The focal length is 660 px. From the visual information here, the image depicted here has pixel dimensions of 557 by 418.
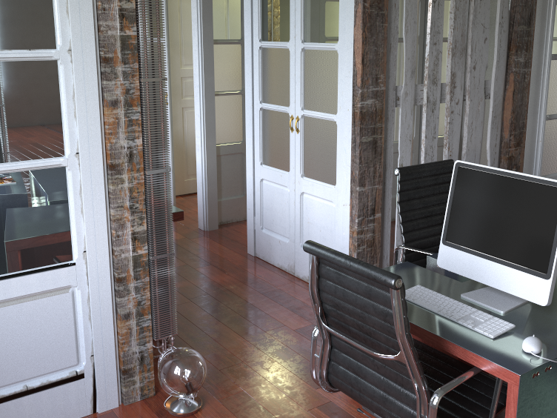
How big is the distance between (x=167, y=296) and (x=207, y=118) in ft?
8.72

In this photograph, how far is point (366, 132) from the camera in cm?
346

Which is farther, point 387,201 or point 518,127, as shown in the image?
point 518,127

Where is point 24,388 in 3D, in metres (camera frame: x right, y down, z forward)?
(-1.07, 0.75, 2.83)

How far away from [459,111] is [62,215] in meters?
2.37

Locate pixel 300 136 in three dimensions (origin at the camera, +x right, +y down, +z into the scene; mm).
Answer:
(146, -480, 4342)

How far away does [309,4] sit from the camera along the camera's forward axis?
406 centimetres

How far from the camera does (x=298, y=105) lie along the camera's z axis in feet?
14.1

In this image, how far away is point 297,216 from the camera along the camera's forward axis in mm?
4514

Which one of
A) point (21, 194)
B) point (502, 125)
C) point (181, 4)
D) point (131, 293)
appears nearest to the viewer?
point (21, 194)

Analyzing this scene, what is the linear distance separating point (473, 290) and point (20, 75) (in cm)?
193

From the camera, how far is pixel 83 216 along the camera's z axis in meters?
2.80

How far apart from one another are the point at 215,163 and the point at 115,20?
2.96m

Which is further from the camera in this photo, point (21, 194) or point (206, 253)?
point (206, 253)

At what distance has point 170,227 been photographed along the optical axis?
3.01 metres

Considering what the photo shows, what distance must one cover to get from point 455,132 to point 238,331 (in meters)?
1.75

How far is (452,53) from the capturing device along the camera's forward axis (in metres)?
3.76

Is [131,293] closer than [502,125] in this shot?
Yes

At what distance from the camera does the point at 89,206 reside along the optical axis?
280 centimetres

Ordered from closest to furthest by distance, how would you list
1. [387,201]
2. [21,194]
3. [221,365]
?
[21,194], [221,365], [387,201]

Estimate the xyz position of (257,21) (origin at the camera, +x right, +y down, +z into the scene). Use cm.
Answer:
(-15, -131, 455)

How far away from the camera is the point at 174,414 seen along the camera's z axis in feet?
9.84

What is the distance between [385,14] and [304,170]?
133cm
